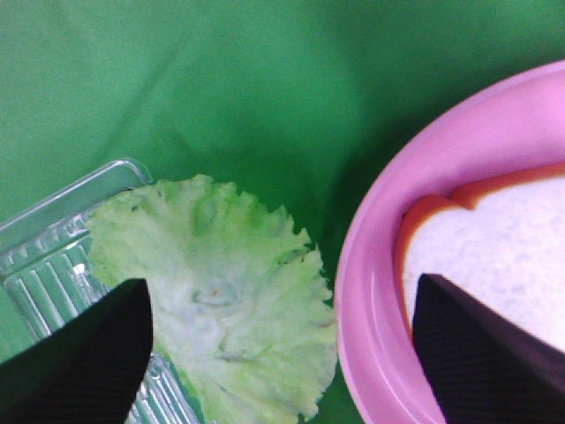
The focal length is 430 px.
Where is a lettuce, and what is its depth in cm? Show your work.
Position in the image: (244, 326)
Edge pixels: (148, 185), (316, 406)
Size in the image = sqrt((316 - 148)^2 + (406 - 185)^2) = 278 px
Real size: about 10.7 cm
Depth = focal length * real size / size in the image = 430 * 10.7 / 278 = 16.6 cm
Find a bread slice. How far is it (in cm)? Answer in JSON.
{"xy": [493, 238], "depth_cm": 17.5}
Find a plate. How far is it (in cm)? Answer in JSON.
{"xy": [507, 128], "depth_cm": 18.1}
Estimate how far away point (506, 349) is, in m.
0.08
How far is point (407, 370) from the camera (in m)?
0.21
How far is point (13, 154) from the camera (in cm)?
23.4
